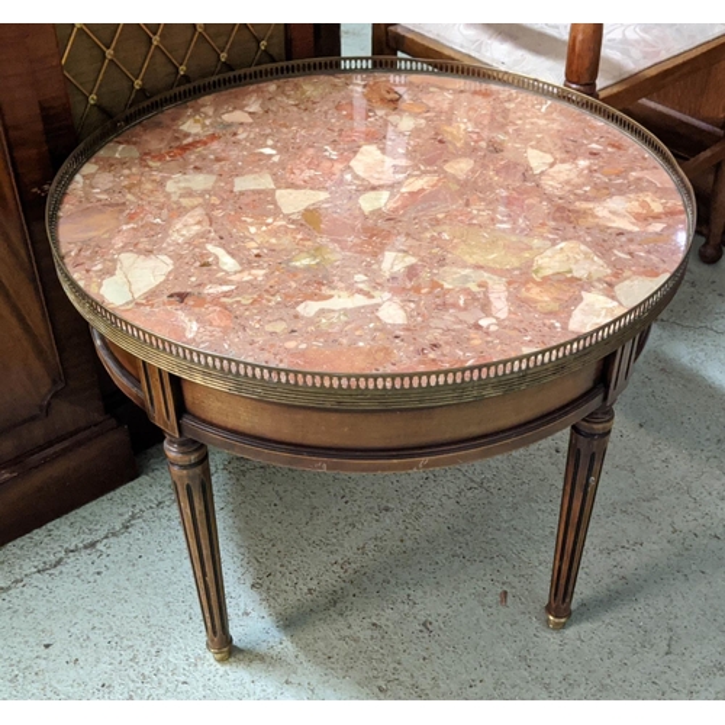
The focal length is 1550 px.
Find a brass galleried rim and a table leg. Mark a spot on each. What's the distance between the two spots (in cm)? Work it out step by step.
Brass galleried rim: at (364, 383), depth ~ 145.1 cm
Table leg: at (202, 535), depth ~ 171.5 cm
Difference in the image plane ~ 24.9 cm
Depth difference = 171.5 - 145.1 = 26.4 cm
Straight-line distance = sqrt(difference in the image plane**2 + depth difference**2) = sqrt(24.9**2 + 26.4**2) = 36.3 cm
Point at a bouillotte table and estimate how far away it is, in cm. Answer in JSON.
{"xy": [370, 276], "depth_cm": 159.1}
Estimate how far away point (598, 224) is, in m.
1.665
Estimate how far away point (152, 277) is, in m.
1.592
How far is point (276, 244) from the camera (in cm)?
164.5
